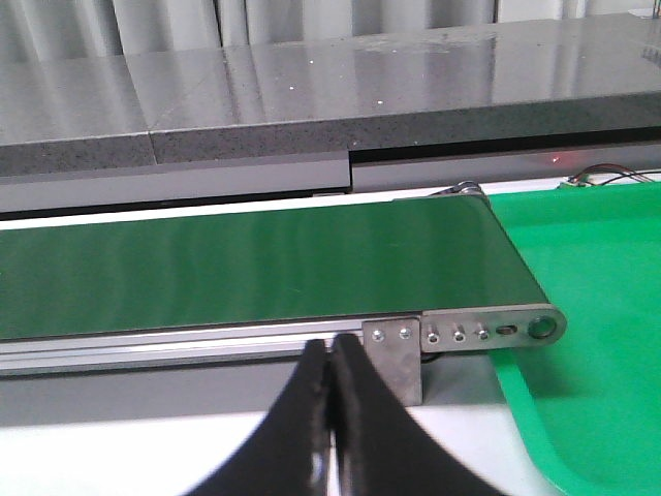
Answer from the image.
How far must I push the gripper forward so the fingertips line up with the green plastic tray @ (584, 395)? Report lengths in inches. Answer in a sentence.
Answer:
Measured along the approach axis, the fingertips are short of the green plastic tray @ (584, 395) by 6.5in.
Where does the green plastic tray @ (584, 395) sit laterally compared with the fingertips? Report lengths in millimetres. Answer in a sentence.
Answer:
In the left-right direction, the green plastic tray @ (584, 395) is displaced from the claw by 154mm right.
